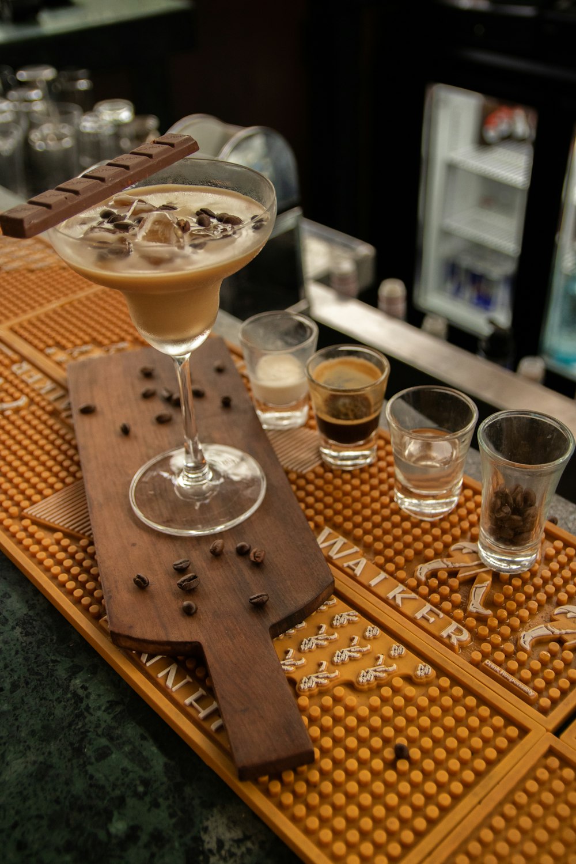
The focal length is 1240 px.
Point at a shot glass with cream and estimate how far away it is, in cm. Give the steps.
Pixel: (279, 366)
Edges: (276, 311), (281, 428)
Apparent size = √((281 - 276)² + (428 - 311)²) = 117 px
Actual size ≈ 6.4 cm
Distance from the camera = focal length × actual size / apparent size = 1240 × 6.4 / 117 = 67.8 cm
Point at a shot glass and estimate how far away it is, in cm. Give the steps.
Pixel: (429, 447)
Edges: (425, 518), (432, 386)
Apparent size = √((432 - 425)² + (518 - 386)²) = 132 px
Actual size ≈ 6.5 cm
Distance from the camera = focal length × actual size / apparent size = 1240 × 6.5 / 132 = 61.1 cm
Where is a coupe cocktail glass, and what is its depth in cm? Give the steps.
Pixel: (179, 315)
Edges: (169, 167), (197, 533)
Apparent size = √((197 - 169)² + (533 - 167)²) = 367 px
Actual size ≈ 16.7 cm
Distance from the camera = focal length × actual size / apparent size = 1240 × 16.7 / 367 = 56.4 cm
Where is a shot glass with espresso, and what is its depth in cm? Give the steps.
Pixel: (347, 402)
Edges: (347, 345), (347, 469)
Apparent size = 469 - 345 = 124 px
Actual size ≈ 6.4 cm
Distance from the camera = focal length × actual size / apparent size = 1240 × 6.4 / 124 = 64.0 cm
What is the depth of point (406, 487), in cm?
61.2
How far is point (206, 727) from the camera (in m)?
0.51
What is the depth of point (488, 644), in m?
0.54
